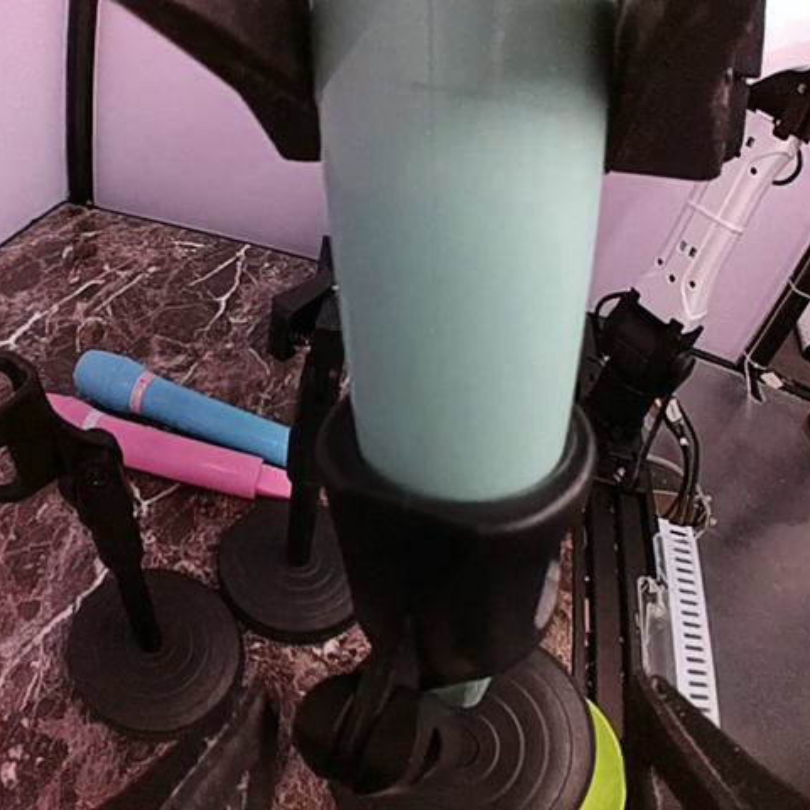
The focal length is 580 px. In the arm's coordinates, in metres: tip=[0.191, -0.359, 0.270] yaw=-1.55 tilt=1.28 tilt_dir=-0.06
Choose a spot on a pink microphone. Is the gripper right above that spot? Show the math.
Pink microphone: at (152, 451)
Where the gripper would land: below the image
Error right in the image ≈ -0.161 m
Error up in the image ≈ 0.235 m
Image right, in the arm's axes = (cos(yaw), sin(yaw)) = (cos(-1.55), sin(-1.55)) = (0.021, -1.000)
Image up, in the arm's axes = (-sin(yaw), cos(yaw)) = (1.000, 0.021)
Move = error right × image right + error up × image up = -0.161 × (0.021, -1.000) + 0.235 × (1.000, 0.021) = (0.232, 0.166) m
New position = tip + move = (0.191, -0.359) + (0.232, 0.166) = (0.423, -0.193) m
Length of the move = √(0.232² + 0.166²) = 0.285 m
Lined up (within 0.02 m)? 0.285 ≥ 0.02, so no
